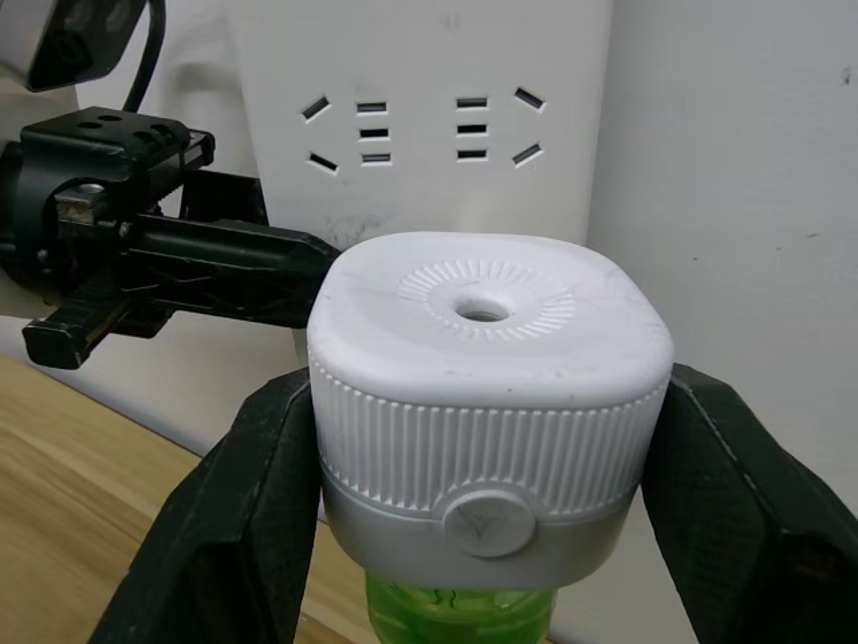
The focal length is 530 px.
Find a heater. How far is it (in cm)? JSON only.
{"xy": [488, 391], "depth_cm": 6.6}
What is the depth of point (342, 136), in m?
0.119
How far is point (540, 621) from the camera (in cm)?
10.0
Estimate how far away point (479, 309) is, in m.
0.091
